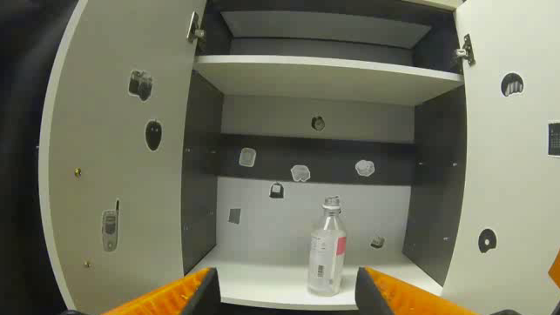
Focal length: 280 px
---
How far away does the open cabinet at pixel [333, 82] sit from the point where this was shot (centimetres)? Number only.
50.3

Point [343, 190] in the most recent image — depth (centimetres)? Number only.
65.4

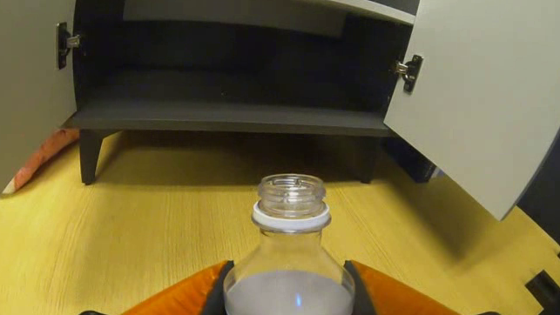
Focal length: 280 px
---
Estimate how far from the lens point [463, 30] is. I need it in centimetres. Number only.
23.1

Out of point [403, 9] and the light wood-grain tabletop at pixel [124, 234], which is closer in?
light wood-grain tabletop at pixel [124, 234]

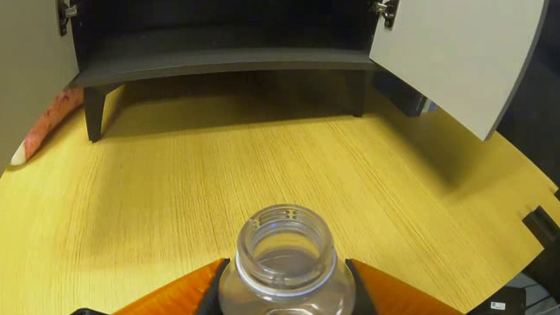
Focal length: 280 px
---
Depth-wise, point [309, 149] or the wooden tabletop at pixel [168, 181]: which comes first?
wooden tabletop at pixel [168, 181]

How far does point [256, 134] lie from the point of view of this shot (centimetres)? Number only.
40.3

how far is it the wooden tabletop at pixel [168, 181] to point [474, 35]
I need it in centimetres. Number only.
39.3

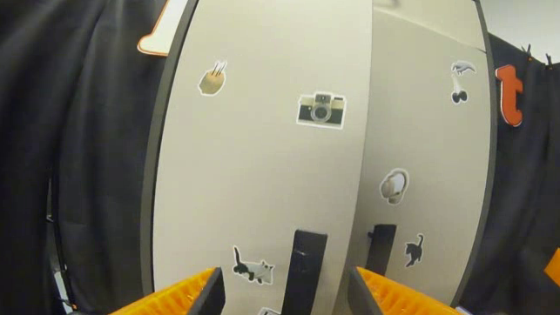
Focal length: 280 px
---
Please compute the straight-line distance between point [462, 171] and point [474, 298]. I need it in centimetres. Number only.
90.5

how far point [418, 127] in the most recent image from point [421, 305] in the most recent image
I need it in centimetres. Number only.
26.2

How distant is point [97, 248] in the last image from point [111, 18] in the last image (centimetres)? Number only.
80.6

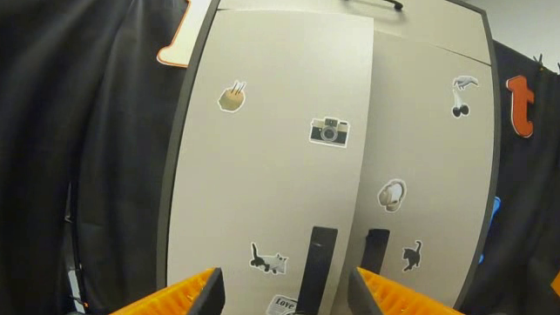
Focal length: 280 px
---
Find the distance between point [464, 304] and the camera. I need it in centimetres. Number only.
70.6

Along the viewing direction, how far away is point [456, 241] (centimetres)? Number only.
32.4

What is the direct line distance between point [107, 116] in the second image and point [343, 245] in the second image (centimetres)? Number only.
33.0

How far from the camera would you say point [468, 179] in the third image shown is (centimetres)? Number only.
35.5

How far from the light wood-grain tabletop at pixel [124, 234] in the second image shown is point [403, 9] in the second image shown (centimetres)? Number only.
53.7

